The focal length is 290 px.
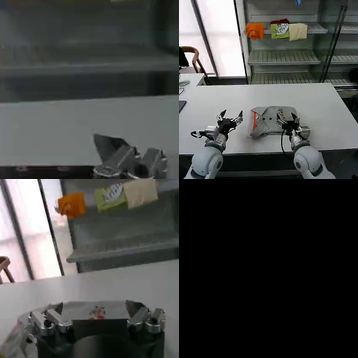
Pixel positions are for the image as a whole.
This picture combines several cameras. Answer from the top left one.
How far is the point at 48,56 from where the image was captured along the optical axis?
1317 mm

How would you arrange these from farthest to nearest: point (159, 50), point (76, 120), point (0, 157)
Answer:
point (159, 50) → point (76, 120) → point (0, 157)

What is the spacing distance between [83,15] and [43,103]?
1.012 meters

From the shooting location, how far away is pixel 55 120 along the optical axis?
0.562m

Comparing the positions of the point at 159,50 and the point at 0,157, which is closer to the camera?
the point at 0,157

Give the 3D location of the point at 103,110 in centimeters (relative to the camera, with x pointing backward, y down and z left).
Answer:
(-62.3, 4.3, -2.4)

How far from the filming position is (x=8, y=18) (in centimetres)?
142.6

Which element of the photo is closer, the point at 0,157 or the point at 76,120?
the point at 0,157

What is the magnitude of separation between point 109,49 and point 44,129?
1.036 m

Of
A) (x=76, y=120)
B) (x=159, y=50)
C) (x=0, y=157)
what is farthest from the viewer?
(x=159, y=50)

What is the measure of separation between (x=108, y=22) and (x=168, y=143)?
3.834 feet

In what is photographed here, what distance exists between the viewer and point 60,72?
1191mm

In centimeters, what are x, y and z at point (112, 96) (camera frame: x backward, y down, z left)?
(-170.1, 4.0, -11.9)

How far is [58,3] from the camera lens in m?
1.483

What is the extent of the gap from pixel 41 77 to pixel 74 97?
222 millimetres

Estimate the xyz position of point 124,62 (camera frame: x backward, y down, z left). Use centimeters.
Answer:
(-129.3, -11.5, -14.3)

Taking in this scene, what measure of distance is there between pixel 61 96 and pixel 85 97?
138 millimetres

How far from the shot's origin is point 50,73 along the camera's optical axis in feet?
3.860

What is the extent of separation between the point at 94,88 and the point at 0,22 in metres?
0.631

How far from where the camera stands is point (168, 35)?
5.276 ft

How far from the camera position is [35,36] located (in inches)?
59.11

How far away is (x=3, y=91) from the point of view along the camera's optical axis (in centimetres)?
150.7
